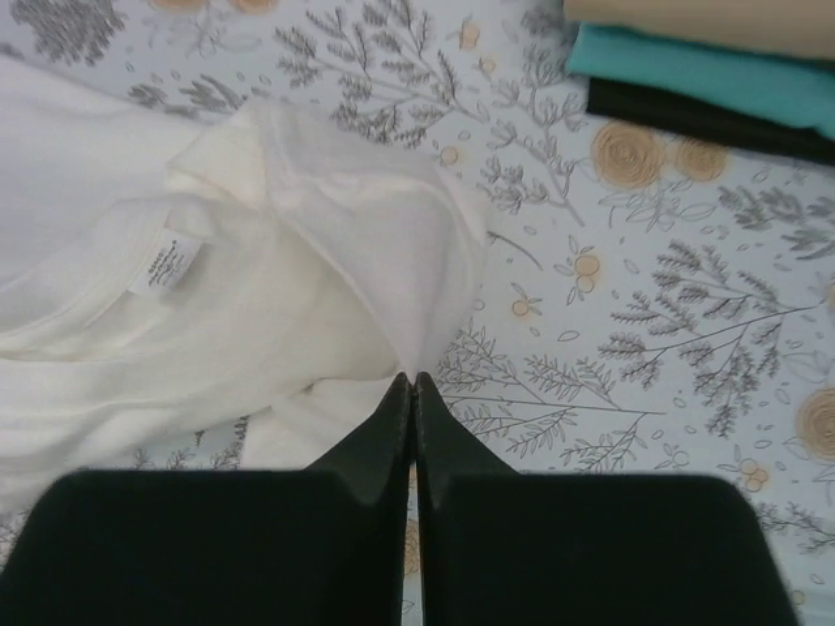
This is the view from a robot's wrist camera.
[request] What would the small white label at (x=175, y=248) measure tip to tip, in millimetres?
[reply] 27
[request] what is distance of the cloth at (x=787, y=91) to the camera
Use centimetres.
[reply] 24.0
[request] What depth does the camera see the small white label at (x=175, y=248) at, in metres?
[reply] 0.202
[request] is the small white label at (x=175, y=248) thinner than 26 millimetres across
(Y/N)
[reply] Y
